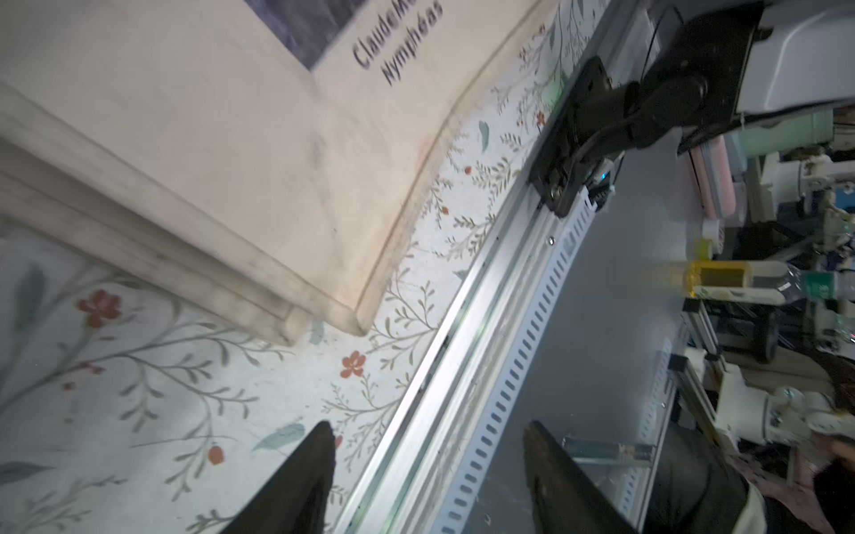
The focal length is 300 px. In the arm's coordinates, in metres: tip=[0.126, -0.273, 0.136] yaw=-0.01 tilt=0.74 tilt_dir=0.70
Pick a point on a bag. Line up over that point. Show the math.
Bag: at (208, 138)
Going straight down, the gripper lands at: (319, 345)
Error right in the picture ~ -0.056 m
Error up in the picture ~ 0.099 m
Picture right, in the arm's axes = (cos(yaw), sin(yaw)) = (cos(-0.01), sin(-0.01)) = (1.000, -0.010)
Picture up, in the arm's axes = (-sin(yaw), cos(yaw)) = (0.010, 1.000)
Move = error right * picture right + error up * picture up = -0.056 * (1.000, -0.010) + 0.099 * (0.010, 1.000) = (-0.055, 0.100) m
New position = tip + move = (0.126, -0.273) + (-0.055, 0.100) = (0.071, -0.173) m
Length of the move = sqrt((-0.055)**2 + 0.100**2) = 0.114 m
Lined up to begin with (within 0.02 m)? 0.114 >= 0.02, so no
